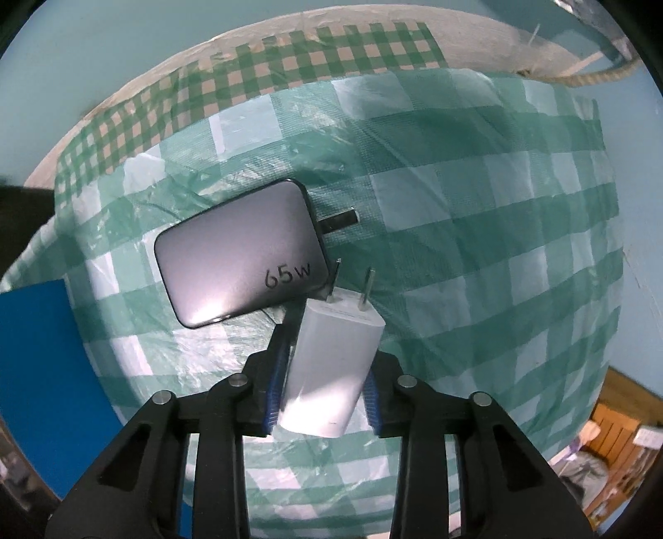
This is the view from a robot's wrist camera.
Prompt: Point (142, 89) and point (443, 152): which one is nearer to the camera?
Response: Point (443, 152).

Prompt: What's the depth to point (325, 297)? Round it.
Response: Roughly 9 cm.

Prompt: Which has more distance from the camera: point (273, 311) or point (347, 58)?
Response: Point (347, 58).

Prompt: Give me the direct distance from point (213, 217) to point (443, 152). Round it.
Response: Roughly 11 cm.

